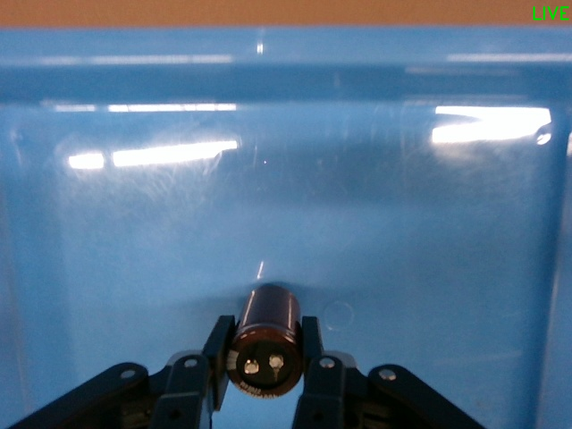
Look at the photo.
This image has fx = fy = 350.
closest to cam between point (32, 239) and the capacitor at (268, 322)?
the capacitor at (268, 322)
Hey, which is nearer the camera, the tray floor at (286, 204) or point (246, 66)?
point (246, 66)
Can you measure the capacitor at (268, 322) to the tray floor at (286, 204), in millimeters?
64 millimetres
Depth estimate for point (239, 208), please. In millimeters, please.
173 millimetres
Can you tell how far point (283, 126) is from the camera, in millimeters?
167 millimetres
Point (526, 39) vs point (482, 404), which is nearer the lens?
point (526, 39)
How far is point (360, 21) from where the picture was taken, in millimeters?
160 millimetres
